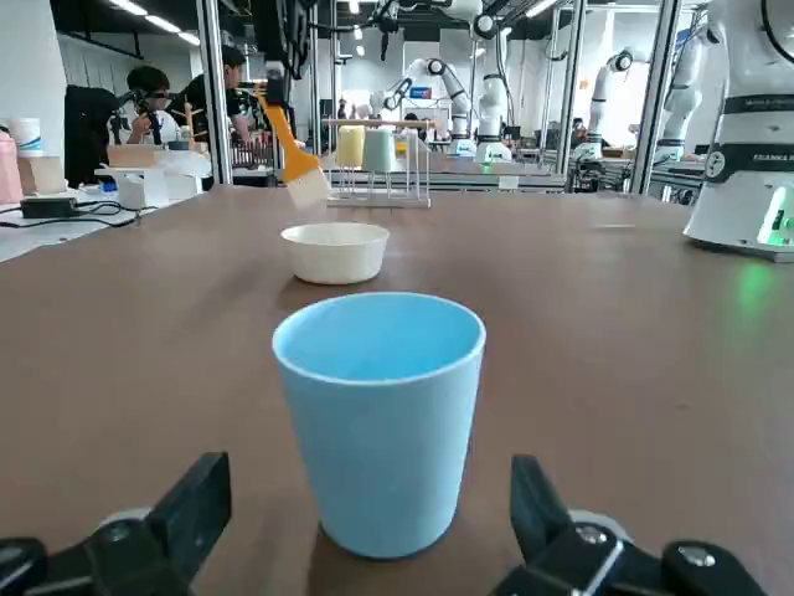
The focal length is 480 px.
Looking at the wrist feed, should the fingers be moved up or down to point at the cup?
Up.
